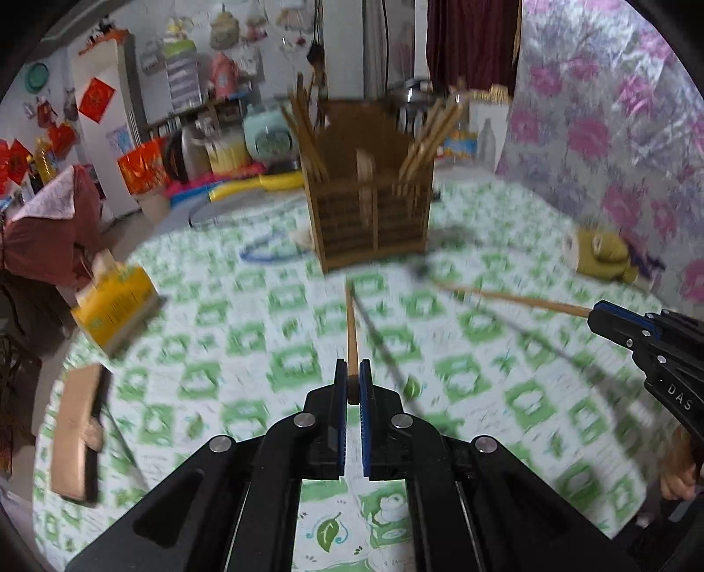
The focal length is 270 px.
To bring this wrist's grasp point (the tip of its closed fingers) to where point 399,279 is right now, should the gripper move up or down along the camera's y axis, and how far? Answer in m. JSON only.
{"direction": "up", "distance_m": 0.059}

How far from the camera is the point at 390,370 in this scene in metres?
0.228

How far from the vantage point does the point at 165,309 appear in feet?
0.976

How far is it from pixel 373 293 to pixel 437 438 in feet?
0.776

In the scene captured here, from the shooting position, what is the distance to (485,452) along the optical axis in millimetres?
62

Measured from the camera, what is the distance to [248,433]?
7.27 inches

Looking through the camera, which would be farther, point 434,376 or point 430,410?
point 434,376

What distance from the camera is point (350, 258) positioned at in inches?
13.01

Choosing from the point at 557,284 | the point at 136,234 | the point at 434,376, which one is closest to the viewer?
the point at 434,376

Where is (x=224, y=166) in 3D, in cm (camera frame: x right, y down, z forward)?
(-45.3, -46.8, 79.0)

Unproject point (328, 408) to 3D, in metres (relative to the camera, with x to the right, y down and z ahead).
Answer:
(-0.009, 0.038, 0.089)

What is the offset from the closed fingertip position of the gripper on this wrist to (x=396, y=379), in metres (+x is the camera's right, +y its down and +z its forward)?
(0.037, 0.032, 0.090)

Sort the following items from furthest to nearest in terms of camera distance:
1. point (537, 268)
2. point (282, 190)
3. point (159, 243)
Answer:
point (282, 190), point (159, 243), point (537, 268)

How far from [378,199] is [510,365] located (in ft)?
0.730

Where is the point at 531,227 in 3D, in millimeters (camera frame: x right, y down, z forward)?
(330, -134, 412)

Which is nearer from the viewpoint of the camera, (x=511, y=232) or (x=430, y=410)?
(x=430, y=410)

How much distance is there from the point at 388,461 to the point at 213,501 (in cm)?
4.9

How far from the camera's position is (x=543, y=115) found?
44.8cm

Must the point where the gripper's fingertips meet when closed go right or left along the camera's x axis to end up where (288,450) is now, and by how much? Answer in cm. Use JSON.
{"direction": "left", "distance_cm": 1.8}

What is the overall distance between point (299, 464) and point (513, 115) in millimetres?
881

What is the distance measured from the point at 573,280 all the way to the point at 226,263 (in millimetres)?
511

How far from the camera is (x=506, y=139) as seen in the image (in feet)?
2.017

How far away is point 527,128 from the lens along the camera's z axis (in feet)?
1.714

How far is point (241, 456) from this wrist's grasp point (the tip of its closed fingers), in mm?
73

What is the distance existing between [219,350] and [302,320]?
93 mm

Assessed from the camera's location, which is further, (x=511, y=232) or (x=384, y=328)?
(x=511, y=232)

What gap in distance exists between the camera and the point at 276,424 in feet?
0.256
